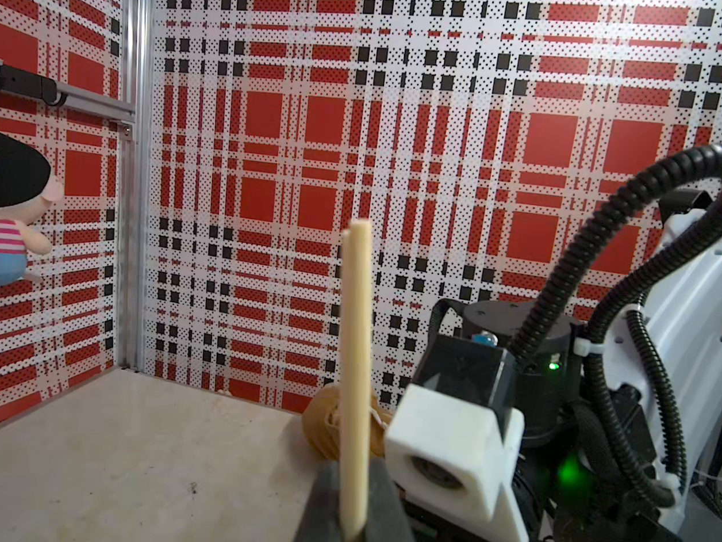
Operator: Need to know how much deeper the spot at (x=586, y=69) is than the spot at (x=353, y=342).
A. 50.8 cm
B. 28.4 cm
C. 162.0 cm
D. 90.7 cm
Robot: A
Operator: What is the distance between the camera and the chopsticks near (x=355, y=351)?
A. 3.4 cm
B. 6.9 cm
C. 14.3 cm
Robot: B
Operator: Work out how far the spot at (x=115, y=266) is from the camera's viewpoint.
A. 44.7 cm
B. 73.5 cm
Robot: B
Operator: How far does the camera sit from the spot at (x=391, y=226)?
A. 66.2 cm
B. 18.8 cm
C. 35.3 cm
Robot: A
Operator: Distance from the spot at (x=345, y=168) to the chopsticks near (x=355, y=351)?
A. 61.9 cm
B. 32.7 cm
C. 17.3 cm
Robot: A
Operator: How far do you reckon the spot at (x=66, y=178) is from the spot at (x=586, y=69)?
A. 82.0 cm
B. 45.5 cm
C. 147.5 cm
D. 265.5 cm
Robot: A
